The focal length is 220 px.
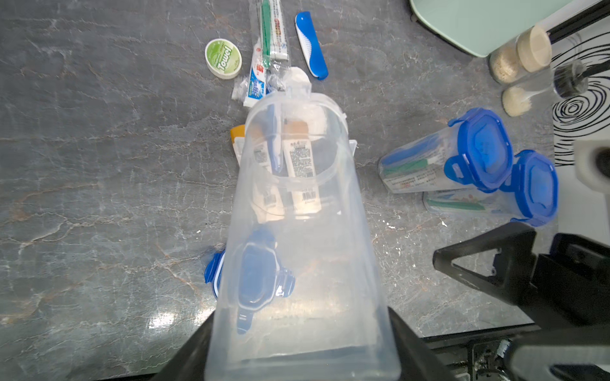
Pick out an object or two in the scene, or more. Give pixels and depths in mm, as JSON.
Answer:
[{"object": "toothpaste tube", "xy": [255, 88], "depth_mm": 280}, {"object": "table", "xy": [94, 165], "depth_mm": 231}]

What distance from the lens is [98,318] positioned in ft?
0.726

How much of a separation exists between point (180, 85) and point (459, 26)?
49.1 centimetres

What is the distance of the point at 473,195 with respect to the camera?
1.067 ft

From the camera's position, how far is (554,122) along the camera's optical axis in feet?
2.008

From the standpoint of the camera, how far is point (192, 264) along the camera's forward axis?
25.7 cm

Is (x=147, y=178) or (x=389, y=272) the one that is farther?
(x=389, y=272)

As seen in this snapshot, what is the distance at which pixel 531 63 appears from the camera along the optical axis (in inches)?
17.89

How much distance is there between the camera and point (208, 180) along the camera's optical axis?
27.2 centimetres

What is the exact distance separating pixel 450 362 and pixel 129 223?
0.544m

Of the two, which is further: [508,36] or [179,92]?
[508,36]

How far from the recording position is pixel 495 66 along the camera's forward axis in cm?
49.9

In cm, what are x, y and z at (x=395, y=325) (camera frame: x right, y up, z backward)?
(3.2, -4.6, -7.8)

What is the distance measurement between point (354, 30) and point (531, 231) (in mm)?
365

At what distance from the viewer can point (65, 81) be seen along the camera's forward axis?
0.750 feet

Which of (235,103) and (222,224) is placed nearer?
(222,224)

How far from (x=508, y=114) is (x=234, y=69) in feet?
2.042

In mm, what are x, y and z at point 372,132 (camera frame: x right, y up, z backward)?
(114, 92, -373)
